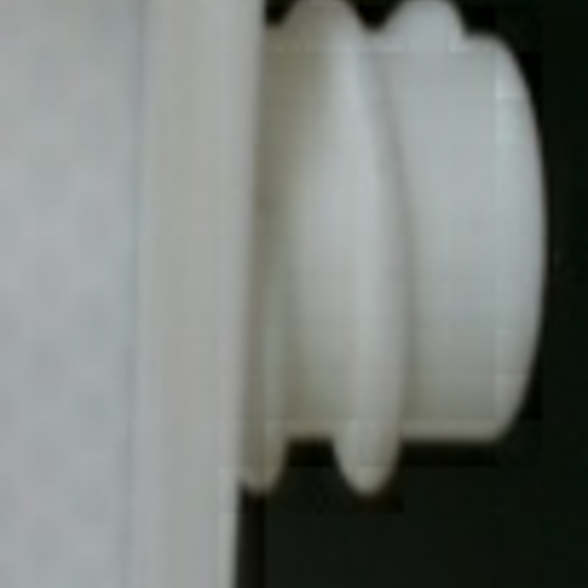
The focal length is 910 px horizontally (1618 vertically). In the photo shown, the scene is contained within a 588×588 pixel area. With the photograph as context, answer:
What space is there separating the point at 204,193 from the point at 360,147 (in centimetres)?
1.4

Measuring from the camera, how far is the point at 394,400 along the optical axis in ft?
0.259

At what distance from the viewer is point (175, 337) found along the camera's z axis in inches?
3.21

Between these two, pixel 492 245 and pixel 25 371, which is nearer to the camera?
pixel 492 245

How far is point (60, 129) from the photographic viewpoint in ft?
0.334

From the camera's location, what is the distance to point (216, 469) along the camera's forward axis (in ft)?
0.227

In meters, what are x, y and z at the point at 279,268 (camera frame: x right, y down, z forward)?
(-0.001, -0.001, 0.075)

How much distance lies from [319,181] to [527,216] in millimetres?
19

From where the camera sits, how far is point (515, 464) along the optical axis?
0.131 meters

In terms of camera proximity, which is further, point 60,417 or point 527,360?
point 60,417

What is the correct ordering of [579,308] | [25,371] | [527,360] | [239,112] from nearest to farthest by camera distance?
[239,112] → [527,360] → [25,371] → [579,308]

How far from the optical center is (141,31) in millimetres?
102

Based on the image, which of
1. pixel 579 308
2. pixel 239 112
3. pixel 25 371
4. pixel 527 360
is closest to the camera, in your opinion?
pixel 239 112

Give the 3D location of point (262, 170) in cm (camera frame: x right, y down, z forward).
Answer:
(-0.3, -0.6, 7.5)

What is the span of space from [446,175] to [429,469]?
0.174 feet

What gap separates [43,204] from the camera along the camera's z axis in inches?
4.06

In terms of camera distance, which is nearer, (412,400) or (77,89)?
(412,400)

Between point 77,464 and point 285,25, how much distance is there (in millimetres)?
48

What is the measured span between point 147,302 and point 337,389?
0.032 metres

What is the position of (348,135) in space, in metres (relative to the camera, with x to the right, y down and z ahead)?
(0.004, -0.007, 0.075)

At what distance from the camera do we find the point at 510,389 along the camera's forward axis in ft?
0.275

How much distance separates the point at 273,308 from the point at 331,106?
11 millimetres

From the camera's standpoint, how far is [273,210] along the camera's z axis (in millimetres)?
75
